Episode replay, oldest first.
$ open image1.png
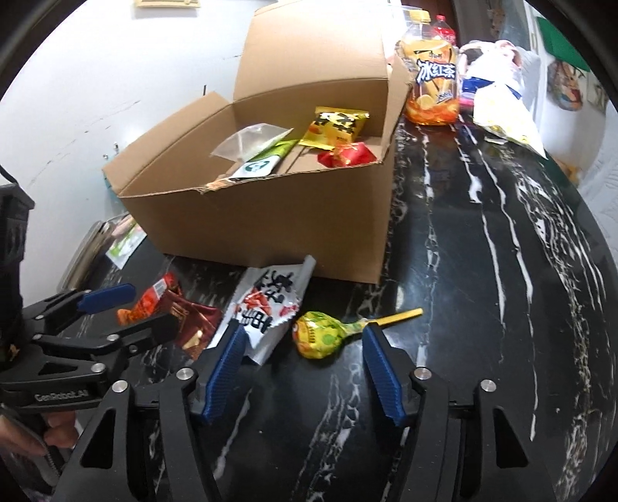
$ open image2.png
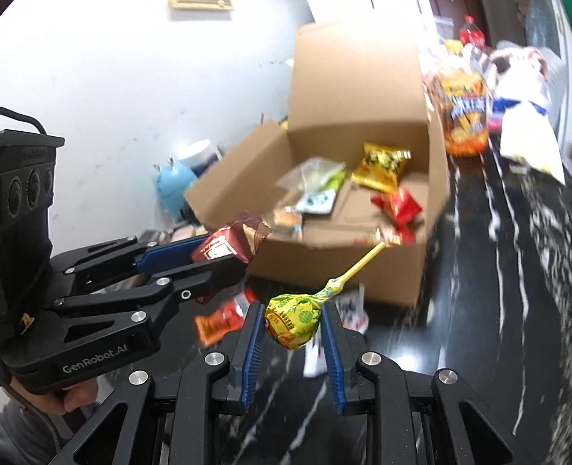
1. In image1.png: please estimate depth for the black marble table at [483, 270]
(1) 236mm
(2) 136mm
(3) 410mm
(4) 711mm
(2)
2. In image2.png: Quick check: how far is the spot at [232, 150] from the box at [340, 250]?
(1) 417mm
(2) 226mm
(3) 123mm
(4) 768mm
(2)
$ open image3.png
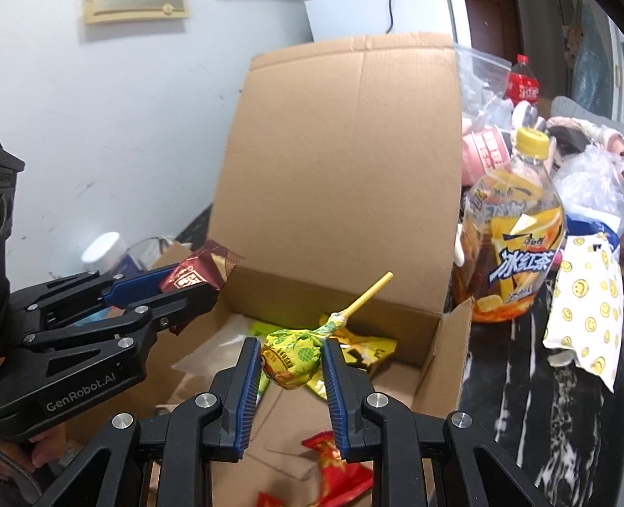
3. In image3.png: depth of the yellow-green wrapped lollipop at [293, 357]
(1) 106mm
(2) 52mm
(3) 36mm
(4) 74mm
(1)
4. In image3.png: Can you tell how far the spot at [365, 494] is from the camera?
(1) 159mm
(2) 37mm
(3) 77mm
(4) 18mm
(1)
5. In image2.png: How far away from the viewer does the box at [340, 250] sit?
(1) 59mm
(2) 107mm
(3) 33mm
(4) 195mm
(4)
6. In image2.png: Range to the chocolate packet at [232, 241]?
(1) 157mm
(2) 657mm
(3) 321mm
(1)
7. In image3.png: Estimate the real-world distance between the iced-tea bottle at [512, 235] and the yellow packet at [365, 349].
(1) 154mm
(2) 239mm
(1)
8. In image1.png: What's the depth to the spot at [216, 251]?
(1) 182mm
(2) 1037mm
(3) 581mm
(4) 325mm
(1)
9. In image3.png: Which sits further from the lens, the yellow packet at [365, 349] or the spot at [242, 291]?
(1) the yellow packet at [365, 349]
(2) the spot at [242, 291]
(2)
